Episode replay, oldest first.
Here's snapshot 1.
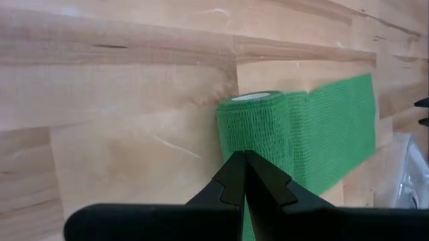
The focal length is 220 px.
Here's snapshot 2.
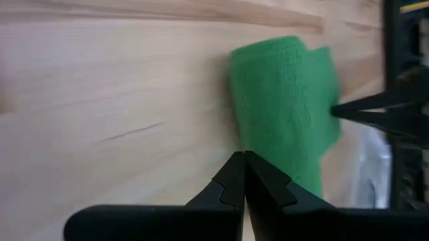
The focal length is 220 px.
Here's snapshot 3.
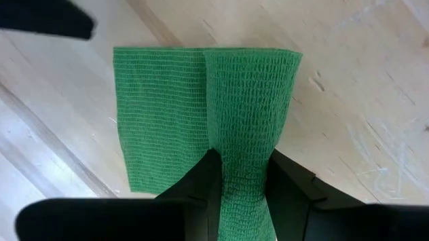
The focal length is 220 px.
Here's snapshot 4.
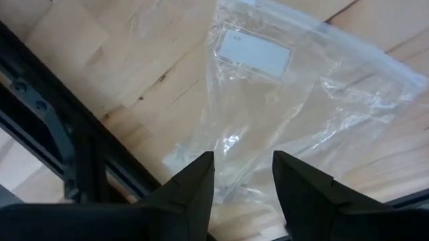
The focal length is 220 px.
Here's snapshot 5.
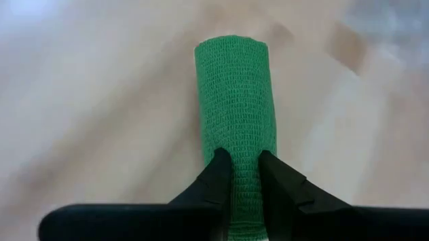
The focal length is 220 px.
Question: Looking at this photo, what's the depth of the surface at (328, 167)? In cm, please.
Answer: The z-distance from the camera to the surface at (328, 167) is 15.3 centimetres.

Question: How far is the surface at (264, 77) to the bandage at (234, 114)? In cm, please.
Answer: In the real scene, the surface at (264, 77) and the bandage at (234, 114) are separated by 3.1 centimetres, point to point.

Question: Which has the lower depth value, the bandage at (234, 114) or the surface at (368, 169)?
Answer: Between the bandage at (234, 114) and the surface at (368, 169), the one more in the foreground is the bandage at (234, 114).

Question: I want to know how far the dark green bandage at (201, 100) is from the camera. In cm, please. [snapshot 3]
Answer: Relative to the camera, the dark green bandage at (201, 100) sits at a depth of 11.5 centimetres.

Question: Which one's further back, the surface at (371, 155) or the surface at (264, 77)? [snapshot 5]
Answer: Of the surface at (371, 155) and the surface at (264, 77), the more remote from the camera is the surface at (371, 155).

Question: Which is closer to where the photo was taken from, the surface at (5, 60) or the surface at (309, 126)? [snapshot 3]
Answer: Of the surface at (5, 60) and the surface at (309, 126), the shallower in depth is the surface at (309, 126).

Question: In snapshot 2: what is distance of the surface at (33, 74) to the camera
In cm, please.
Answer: The distance from the camera to the surface at (33, 74) is 6.8 centimetres.

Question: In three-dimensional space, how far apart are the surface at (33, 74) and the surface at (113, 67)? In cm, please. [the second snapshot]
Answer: The vector from the surface at (33, 74) to the surface at (113, 67) has a length of 2.4 centimetres.

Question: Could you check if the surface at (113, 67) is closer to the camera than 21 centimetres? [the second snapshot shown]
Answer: Yes.

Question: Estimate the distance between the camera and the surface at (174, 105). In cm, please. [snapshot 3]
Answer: The image puts the surface at (174, 105) at a depth of 12.2 centimetres.

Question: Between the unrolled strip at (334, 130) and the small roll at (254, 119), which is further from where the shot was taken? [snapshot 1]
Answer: Comparing the unrolled strip at (334, 130) and the small roll at (254, 119), the more distant object is the unrolled strip.

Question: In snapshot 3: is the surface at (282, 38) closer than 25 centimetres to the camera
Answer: Yes.

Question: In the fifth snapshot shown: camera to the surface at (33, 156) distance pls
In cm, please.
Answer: The distance between the lens and the surface at (33, 156) is 12.0 centimetres.

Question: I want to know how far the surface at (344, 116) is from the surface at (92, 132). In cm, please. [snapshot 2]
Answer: The surface at (344, 116) and the surface at (92, 132) are 22.1 centimetres apart.

